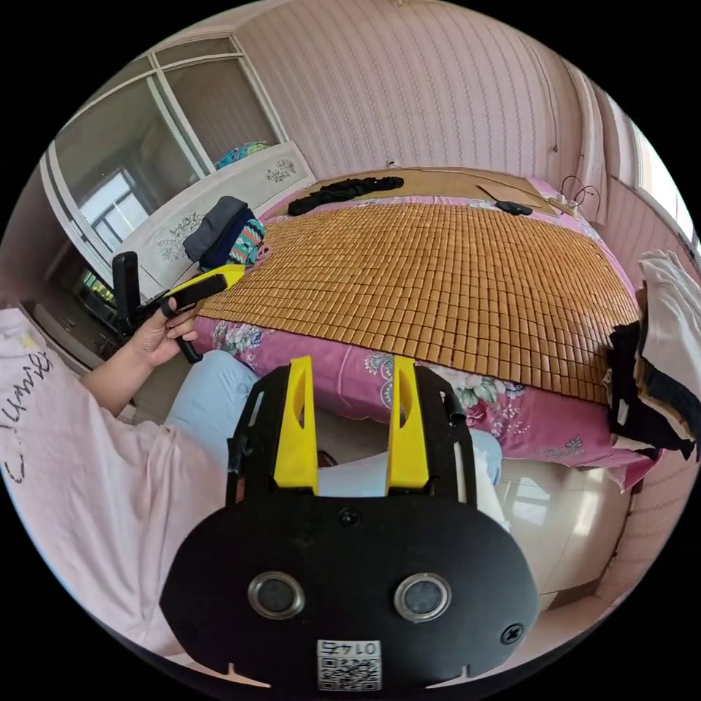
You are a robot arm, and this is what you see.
From this vantage point, how far off is pixel (226, 236)? A rough figure will do.
Answer:
From where the picture was taken, pixel (226, 236) is about 0.80m away.
Tell me how far into the scene pixel (420, 269) sits, measured from the camera. A rough figure will do.
Answer:
The estimated depth of pixel (420, 269) from the camera is 0.64m.
does the camera sit more than 0.99m from pixel (447, 271)
Answer:
No
Pixel (447, 271) from pixel (326, 365), distance? A rough figure will do.
Answer:
distance from pixel (447, 271) to pixel (326, 365) is roughly 0.50m
What's the straight distance from pixel (432, 304) over to pixel (420, 269)? A rough figure will do.
Answer:
Straight-line distance, pixel (432, 304) to pixel (420, 269): 0.17m.
